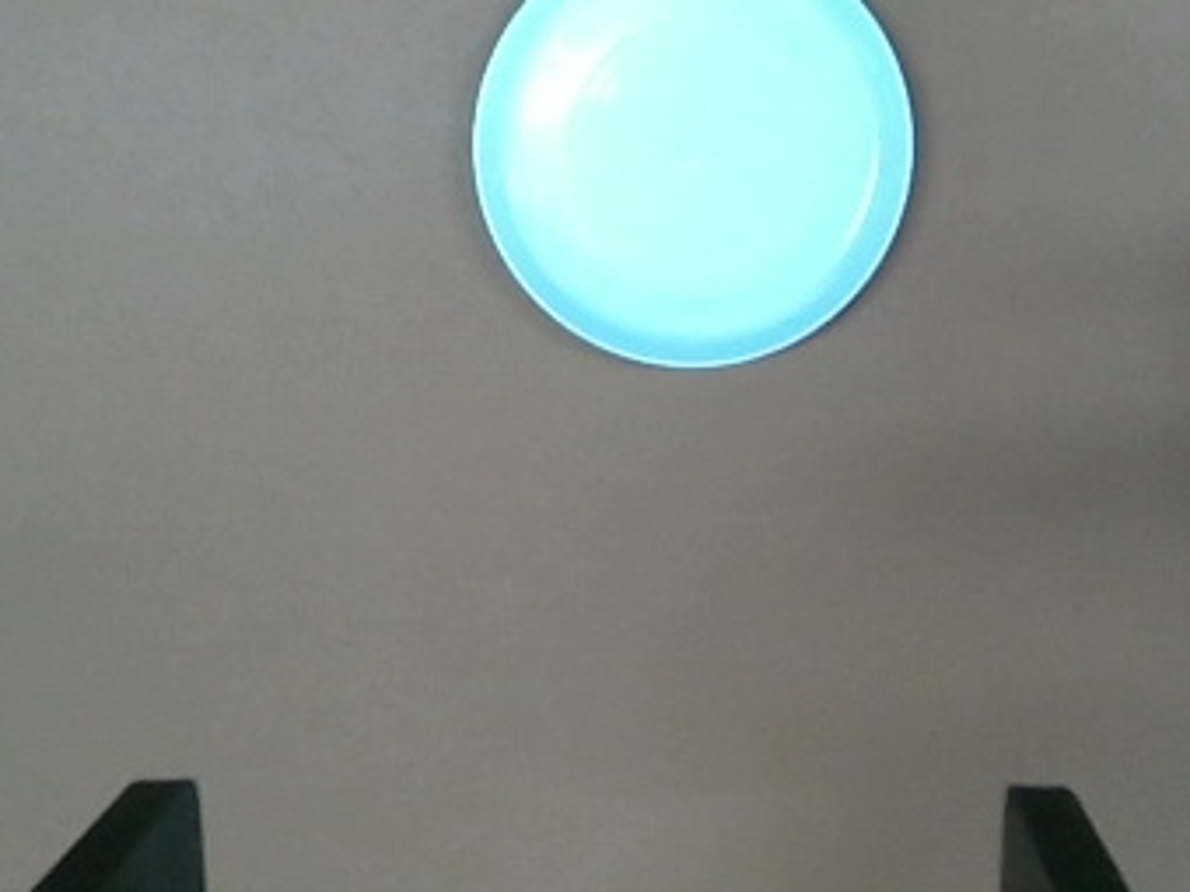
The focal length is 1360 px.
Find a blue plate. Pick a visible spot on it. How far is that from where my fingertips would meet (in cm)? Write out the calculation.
Where the fingertips would meet: pixel (601, 863), depth ≈ 16.4 cm
Blue plate: pixel (694, 134), depth ≈ 58.0 cm
Forward = object depth - fingertip depth = 58.0 - 16.4 = 41.6 cm
Right of the fingertips ≈ 1.4 cm
Down from the fingertips ≈ -15.5 cm
Distance = sqrt(forward^2 + right^2 + down^2) = sqrt(41.6^2 + 1.4^2 + (-15.5)^2) = 44.4 cm
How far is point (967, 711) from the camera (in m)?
0.621
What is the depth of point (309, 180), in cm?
59.9
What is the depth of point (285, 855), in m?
0.650
